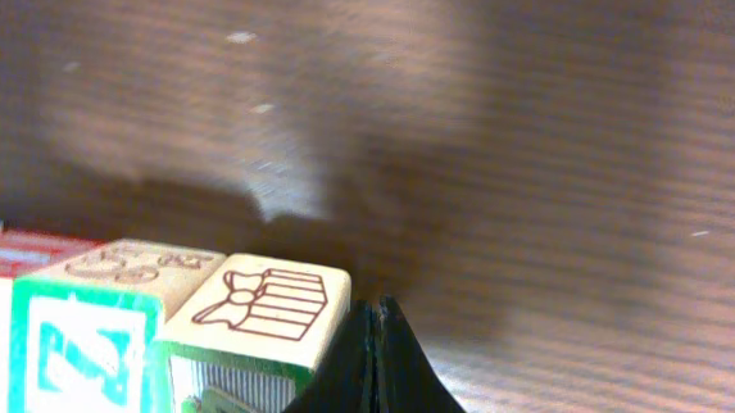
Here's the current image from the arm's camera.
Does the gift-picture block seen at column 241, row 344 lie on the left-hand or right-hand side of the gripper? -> The answer is left.
